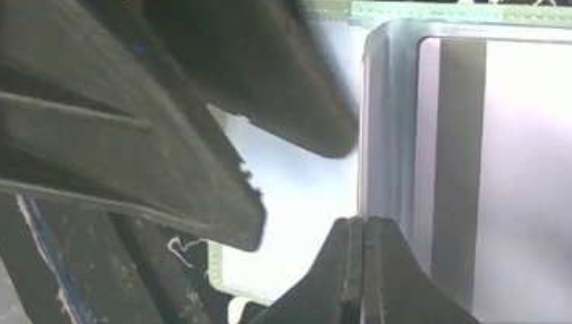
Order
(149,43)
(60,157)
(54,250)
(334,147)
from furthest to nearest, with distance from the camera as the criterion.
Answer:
(54,250) → (334,147) → (60,157) → (149,43)

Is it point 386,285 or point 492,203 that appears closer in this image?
point 386,285

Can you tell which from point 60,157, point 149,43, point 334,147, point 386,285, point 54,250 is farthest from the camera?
point 54,250

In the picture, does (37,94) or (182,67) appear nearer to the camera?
(37,94)

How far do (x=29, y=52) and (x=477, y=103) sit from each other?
0.107 m

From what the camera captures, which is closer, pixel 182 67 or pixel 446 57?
pixel 446 57

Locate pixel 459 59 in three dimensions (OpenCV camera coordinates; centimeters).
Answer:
(4.5, -2.7, 17.3)

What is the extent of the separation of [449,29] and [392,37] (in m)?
0.015

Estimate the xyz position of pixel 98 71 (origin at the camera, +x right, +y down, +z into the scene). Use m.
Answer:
(-0.040, -0.020, 0.154)

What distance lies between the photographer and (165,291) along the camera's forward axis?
14.01 inches

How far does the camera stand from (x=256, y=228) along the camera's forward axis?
0.158 m

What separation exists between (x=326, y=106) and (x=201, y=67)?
0.126 ft

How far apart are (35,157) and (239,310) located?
154 millimetres

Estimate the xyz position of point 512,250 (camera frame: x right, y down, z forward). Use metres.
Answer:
(0.059, 0.023, 0.173)

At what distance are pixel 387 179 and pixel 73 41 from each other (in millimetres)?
81

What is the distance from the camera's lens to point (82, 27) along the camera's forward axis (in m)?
0.144

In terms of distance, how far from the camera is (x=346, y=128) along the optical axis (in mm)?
192

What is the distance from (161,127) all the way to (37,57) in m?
0.032

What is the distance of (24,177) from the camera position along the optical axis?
0.552ft

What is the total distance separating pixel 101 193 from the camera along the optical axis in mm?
168

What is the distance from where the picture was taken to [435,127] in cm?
17.7

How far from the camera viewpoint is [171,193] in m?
0.163

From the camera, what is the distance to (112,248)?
38.6 cm
